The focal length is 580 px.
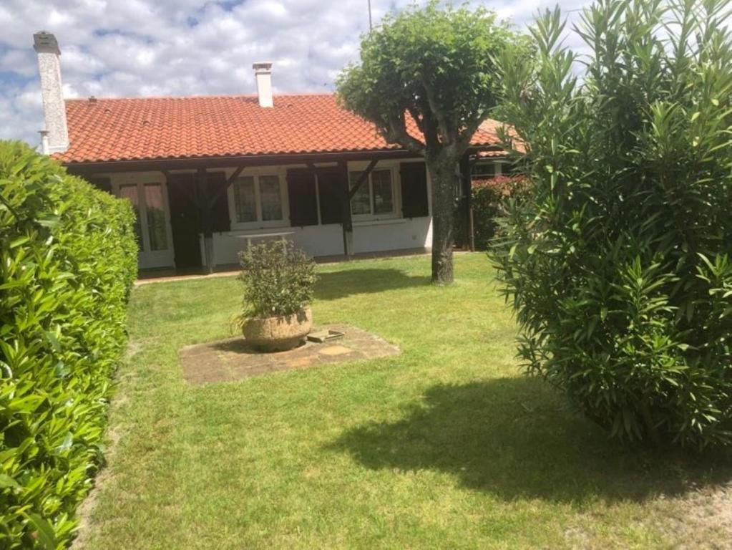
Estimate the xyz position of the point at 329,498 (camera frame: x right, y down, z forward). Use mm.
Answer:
(-213, 1304, 3389)

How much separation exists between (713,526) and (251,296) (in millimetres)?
4902

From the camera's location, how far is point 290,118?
17.9m

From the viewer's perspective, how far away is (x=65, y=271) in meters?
3.19

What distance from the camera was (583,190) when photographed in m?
3.28

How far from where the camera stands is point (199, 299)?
1079 cm

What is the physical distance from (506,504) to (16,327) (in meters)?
2.56

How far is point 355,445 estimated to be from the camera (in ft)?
13.4

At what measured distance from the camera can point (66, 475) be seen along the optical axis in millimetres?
2432

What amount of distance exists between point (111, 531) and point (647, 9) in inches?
162

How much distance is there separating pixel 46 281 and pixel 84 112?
690 inches

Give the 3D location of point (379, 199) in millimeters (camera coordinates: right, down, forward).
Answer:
(399, -2215, 17047)

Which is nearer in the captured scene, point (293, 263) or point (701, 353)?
point (701, 353)

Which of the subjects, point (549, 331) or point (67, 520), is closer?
point (67, 520)

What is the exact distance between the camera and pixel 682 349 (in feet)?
9.77

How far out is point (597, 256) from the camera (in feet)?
10.4

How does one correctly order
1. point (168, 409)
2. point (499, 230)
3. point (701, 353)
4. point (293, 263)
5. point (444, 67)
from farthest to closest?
1. point (444, 67)
2. point (293, 263)
3. point (168, 409)
4. point (499, 230)
5. point (701, 353)

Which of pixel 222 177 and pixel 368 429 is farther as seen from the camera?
pixel 222 177

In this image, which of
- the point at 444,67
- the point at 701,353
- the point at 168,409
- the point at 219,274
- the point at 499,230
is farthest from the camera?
the point at 219,274

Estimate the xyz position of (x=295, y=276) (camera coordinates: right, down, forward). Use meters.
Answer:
(-0.81, 0.02, 6.68)

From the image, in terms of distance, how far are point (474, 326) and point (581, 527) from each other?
4468 mm

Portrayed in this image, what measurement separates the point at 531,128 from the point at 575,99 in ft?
0.98

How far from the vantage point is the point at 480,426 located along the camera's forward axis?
428 cm
